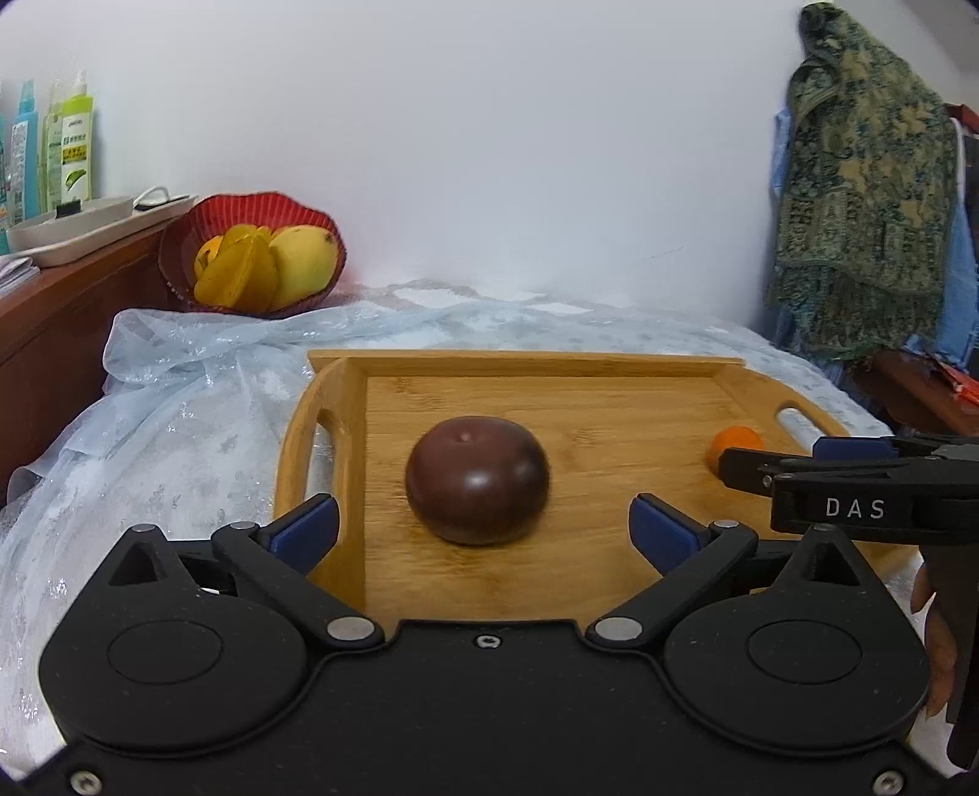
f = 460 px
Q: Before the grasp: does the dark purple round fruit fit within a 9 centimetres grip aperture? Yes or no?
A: yes
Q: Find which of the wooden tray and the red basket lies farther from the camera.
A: red basket
